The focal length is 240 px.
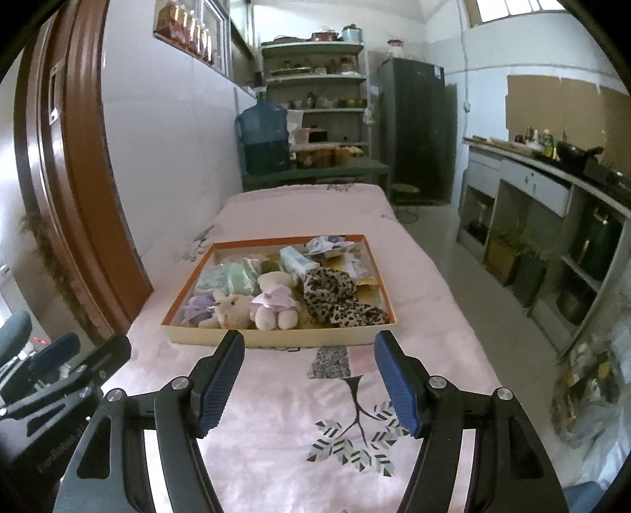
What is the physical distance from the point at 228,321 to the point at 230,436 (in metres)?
0.14

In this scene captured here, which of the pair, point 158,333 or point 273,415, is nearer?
point 273,415

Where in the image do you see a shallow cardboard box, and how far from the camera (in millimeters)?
(276, 338), 271 millimeters

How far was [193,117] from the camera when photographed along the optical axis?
22.74 inches

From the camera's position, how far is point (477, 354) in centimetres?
24.1

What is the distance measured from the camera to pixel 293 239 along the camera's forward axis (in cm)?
45.3

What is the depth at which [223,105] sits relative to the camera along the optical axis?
2.745 feet

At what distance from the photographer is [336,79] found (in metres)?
1.79

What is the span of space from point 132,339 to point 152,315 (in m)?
0.06

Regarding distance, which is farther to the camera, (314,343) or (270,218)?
(270,218)

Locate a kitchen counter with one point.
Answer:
[552, 186]

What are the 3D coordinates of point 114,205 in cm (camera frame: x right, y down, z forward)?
(-32.3, -10.7, 29.5)

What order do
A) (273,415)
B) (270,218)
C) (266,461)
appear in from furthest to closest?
(270,218)
(273,415)
(266,461)

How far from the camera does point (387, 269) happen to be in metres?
0.41

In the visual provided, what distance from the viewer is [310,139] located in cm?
200.9

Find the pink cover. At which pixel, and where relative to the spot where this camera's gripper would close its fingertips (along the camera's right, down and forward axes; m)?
(300,434), offset (-0.011, 0.117, 0.062)

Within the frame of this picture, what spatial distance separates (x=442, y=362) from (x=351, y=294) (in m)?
0.15

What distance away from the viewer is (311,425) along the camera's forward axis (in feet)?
0.65

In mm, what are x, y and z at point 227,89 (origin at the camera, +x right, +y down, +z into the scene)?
(-398, -857, 872)

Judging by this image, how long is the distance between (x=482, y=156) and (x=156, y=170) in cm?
159.4
